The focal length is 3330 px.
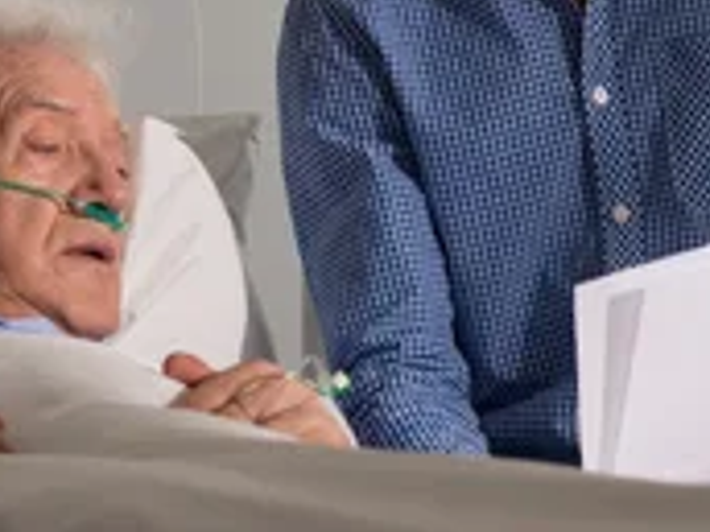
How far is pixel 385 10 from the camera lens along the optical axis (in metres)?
2.51

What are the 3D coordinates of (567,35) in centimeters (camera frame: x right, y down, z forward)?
(16, -17, 251)

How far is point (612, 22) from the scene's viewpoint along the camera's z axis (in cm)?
250

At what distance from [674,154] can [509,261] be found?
0.48 ft

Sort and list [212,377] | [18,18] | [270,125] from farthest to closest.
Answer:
[270,125], [18,18], [212,377]

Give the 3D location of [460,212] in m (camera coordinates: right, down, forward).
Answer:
(0.08, -0.04, 2.49)

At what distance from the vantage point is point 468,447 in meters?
2.41

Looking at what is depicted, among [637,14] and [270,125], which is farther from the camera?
[270,125]

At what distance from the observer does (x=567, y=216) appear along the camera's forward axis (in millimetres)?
2487

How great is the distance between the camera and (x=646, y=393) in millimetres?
2005

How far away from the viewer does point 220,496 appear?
1426 millimetres

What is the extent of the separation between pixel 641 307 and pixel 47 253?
72cm

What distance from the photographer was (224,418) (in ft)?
6.59

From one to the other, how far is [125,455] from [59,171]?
0.81m

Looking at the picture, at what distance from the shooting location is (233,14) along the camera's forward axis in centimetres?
355

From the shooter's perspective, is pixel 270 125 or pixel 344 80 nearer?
pixel 344 80

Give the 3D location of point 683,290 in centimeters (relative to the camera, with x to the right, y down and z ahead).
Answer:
(20, 1, 199)

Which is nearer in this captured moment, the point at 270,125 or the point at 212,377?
the point at 212,377

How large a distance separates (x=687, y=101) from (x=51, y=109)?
50 cm

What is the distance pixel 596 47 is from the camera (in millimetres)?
2485

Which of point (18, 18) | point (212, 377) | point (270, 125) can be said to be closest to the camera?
point (212, 377)

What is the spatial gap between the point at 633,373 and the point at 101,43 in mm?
869

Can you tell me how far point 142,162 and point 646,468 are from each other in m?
0.85
